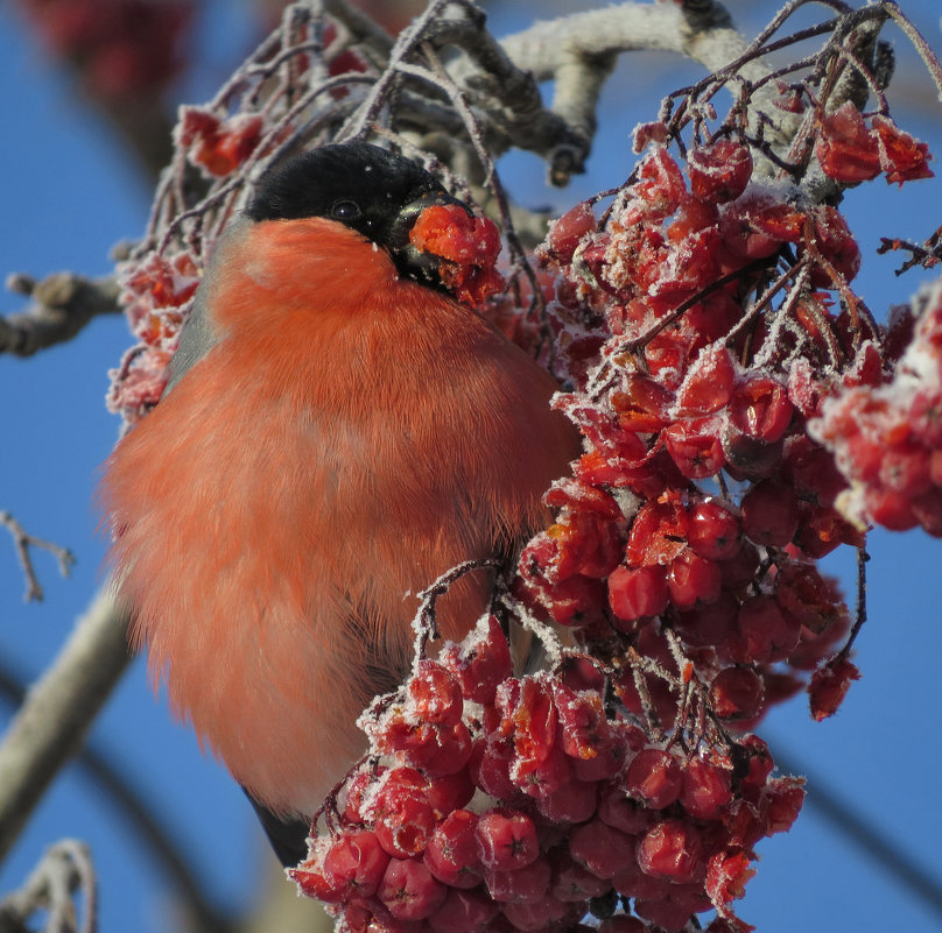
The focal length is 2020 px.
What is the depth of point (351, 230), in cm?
40.3
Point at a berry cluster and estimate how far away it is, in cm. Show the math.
Location: (698, 437)
Edges: (680, 721), (712, 143)
Apparent size = √((712 − 680)² + (721 − 143)²) = 579 px
True size ≈ 9.1 cm
Depth = focal length × true size / apparent size = 2020 × 9.1 / 579 = 31.7 cm
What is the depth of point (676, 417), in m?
0.303
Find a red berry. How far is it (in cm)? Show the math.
Location: (482, 662)
Edges: (471, 699), (493, 617)
Apparent size = √((493 − 471)² + (699 − 617)²) = 85 px
True size ≈ 1.3 cm
Depth = focal length × true size / apparent size = 2020 × 1.3 / 85 = 30.9 cm
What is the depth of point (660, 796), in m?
0.314
